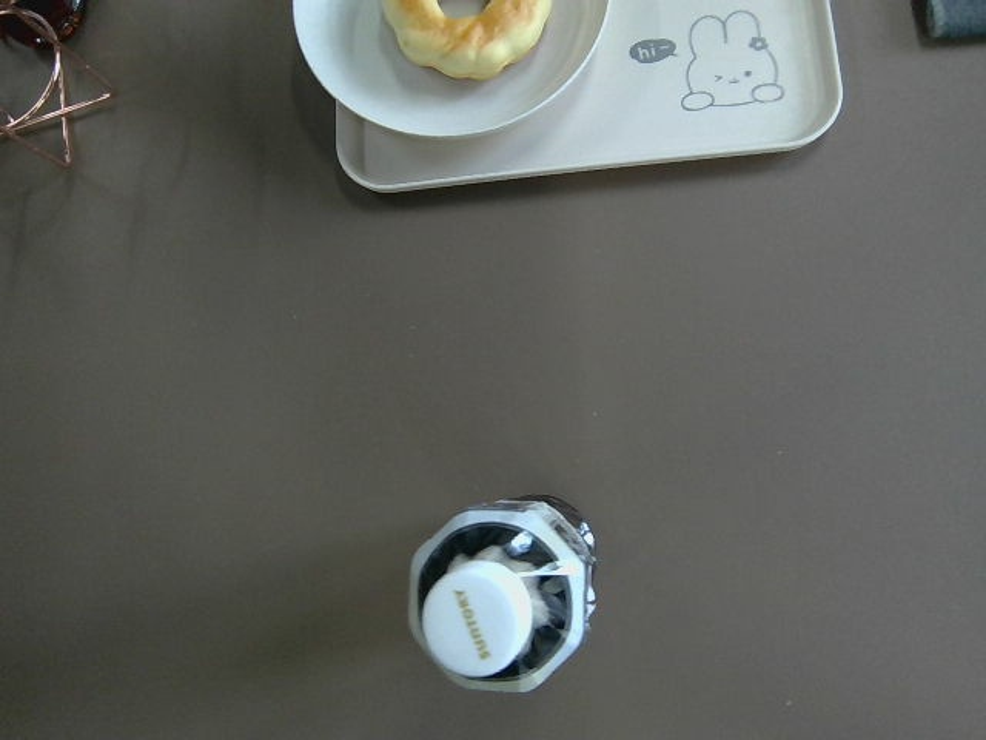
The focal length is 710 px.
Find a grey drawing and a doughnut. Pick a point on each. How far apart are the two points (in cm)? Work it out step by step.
Grey drawing: pixel (734, 65), depth ≈ 43.5 cm
Doughnut: pixel (470, 47), depth ≈ 42.8 cm
Gap across the image ≈ 16.1 cm
Depth gap = 43.5 − 42.8 = 0.7 cm
Straight-line distance = √(gap across the image² + depth gap²) = √(16.1² + 0.7²) = 16.1 cm
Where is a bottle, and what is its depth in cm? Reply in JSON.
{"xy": [501, 605], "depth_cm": 20.1}
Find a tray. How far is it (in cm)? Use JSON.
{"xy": [697, 77], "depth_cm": 43.7}
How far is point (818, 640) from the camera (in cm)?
37.6
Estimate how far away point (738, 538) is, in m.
0.39
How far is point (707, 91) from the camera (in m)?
0.43
